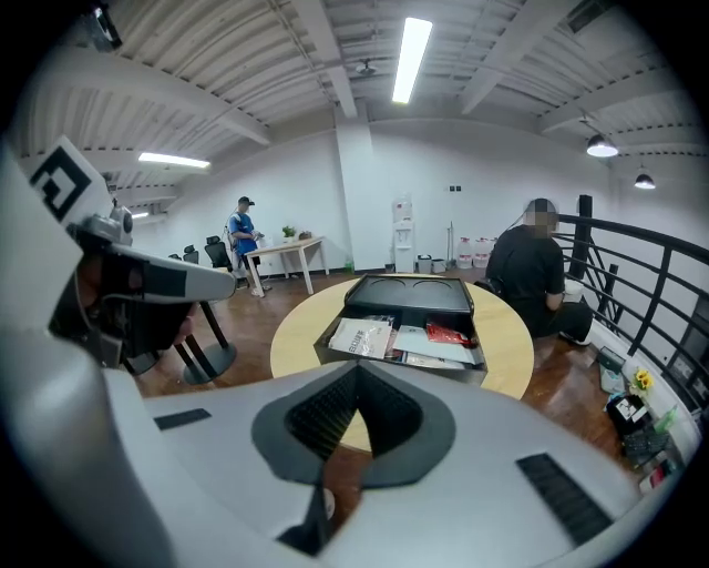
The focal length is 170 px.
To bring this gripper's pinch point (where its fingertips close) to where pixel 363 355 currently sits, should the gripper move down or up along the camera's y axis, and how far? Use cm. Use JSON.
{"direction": "down", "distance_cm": 5.2}

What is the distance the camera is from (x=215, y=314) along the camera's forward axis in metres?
2.088

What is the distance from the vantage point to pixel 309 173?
2.551 m

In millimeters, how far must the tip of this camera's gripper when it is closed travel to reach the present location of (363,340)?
153

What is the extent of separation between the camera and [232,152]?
2462 mm

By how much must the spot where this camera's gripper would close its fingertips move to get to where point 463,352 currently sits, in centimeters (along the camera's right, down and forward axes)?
(16.6, 5.2, 10.5)

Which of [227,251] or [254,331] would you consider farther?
[227,251]

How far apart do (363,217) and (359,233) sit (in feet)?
0.859

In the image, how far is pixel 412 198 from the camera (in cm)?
246.4

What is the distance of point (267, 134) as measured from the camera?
7.277ft

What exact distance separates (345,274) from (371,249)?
0.673 m

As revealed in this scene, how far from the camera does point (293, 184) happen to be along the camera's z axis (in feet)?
8.693

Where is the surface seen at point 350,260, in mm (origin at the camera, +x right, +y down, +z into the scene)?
(-100, -388, 3052)

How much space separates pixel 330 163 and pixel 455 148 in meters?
2.094

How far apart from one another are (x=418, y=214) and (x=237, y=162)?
3655mm

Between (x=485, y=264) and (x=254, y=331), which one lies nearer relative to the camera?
(x=254, y=331)

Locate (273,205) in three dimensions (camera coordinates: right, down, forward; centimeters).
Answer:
(-157.0, -142.8, 282.5)

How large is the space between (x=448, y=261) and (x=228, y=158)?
15.607 feet

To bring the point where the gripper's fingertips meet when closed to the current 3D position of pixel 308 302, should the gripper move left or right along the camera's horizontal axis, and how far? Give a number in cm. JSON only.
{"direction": "left", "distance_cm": 14.2}

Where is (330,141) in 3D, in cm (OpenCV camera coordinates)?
(-42.4, -234.0, 231.0)

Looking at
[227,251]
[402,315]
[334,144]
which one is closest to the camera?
[402,315]

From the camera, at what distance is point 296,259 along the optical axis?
313.2 centimetres

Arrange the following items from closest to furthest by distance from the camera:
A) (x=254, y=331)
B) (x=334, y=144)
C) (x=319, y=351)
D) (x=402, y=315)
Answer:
(x=319, y=351) → (x=402, y=315) → (x=254, y=331) → (x=334, y=144)

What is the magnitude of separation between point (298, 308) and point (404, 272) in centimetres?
239.2

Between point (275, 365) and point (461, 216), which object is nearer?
point (275, 365)

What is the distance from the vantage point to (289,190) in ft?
8.825

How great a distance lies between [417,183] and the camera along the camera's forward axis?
7.795 feet
